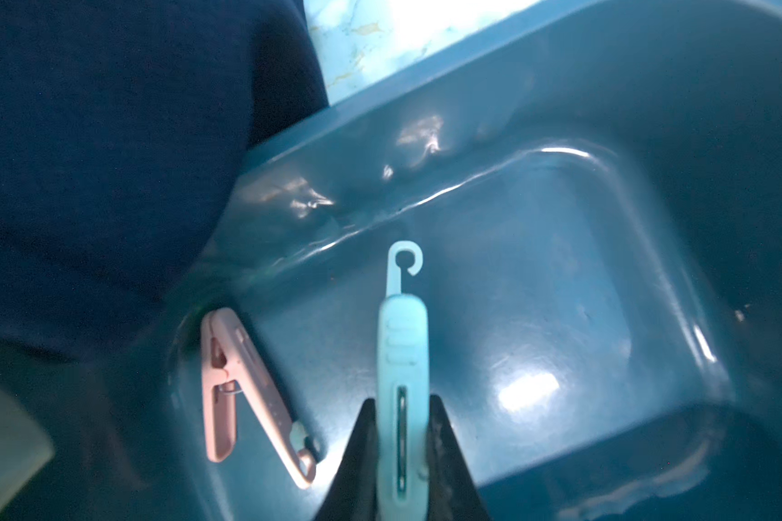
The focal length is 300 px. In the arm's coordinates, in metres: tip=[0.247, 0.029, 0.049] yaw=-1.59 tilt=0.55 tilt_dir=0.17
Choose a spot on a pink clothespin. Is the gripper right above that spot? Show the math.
Pink clothespin: at (261, 395)
Going straight down, the gripper lands at: (389, 415)
Error right in the image ≈ -0.055 m
Error up in the image ≈ -0.005 m, after correcting for the viewing angle (in raw pixels, the point is above the landing spot)
Image right, in the arm's axes = (cos(yaw), sin(yaw)) = (cos(-1.59), sin(-1.59)) = (-0.019, -1.000)
Image up, in the arm's axes = (-sin(yaw), cos(yaw)) = (1.000, -0.019)
Move = error right * image right + error up * image up = -0.055 * (-0.019, -1.000) + (-0.005) * (1.000, -0.019) = (-0.004, 0.055) m
Target = tip + move = (0.247, 0.029) + (-0.004, 0.055) = (0.243, 0.084) m
Length of the move = sqrt((-0.004)^2 + 0.055^2) = 0.055 m
Lined up (within 0.02 m)? 0.055 >= 0.02, so no
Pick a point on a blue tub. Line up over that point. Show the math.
Blue tub: at (595, 115)
Going straight down, the gripper lands at: (389, 415)
Error right in the image ≈ 0.074 m
Error up in the image ≈ 0.096 m
Image right, in the arm's axes = (cos(yaw), sin(yaw)) = (cos(-1.59), sin(-1.59)) = (-0.019, -1.000)
Image up, in the arm's axes = (-sin(yaw), cos(yaw)) = (1.000, -0.019)
Move = error right * image right + error up * image up = 0.074 * (-0.019, -1.000) + 0.096 * (1.000, -0.019) = (0.095, -0.076) m
Target = tip + move = (0.247, 0.029) + (0.095, -0.076) = (0.342, -0.047) m
Length of the move = sqrt(0.095^2 + (-0.076)^2) = 0.122 m
Lined up before the move (within 0.02 m)? 0.122 >= 0.02, so no
